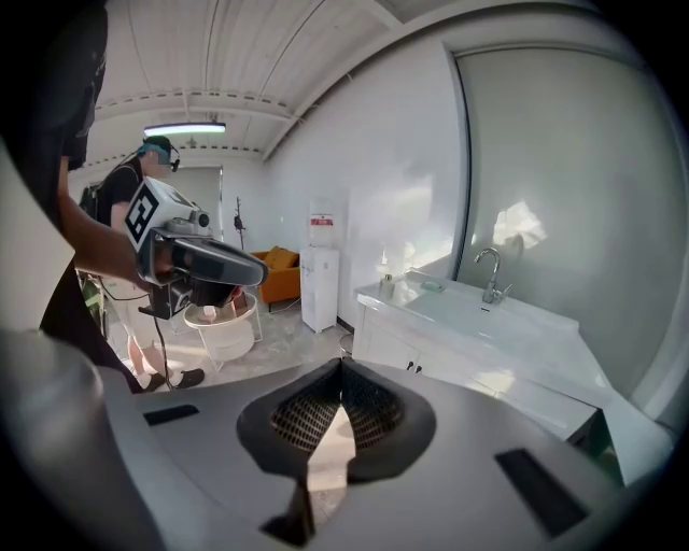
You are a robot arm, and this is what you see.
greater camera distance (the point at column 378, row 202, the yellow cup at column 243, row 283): Not visible
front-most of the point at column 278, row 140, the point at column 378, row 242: The point at column 378, row 242
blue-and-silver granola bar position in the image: Blue-and-silver granola bar not found
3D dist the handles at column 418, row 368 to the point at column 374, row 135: 1.563 meters
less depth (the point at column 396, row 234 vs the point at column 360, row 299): The point at column 360, row 299
